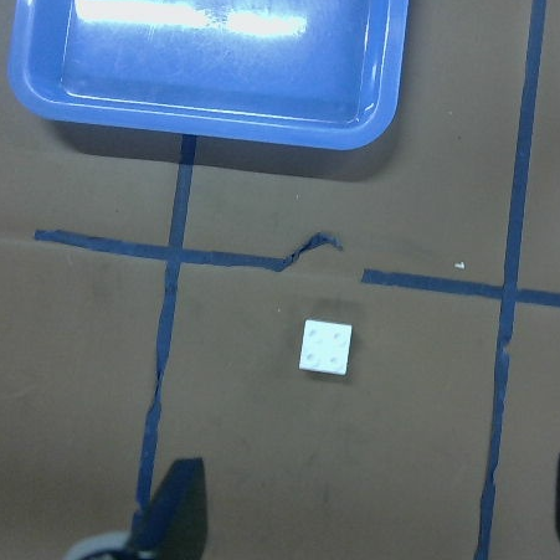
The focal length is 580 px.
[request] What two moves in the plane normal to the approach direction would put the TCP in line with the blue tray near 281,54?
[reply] Left: 5.2 centimeters, then up: 17.9 centimeters
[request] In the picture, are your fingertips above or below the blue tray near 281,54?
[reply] Below
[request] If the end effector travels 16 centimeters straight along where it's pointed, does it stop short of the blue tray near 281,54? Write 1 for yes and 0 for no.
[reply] 1
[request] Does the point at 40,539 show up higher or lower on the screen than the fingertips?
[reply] Lower
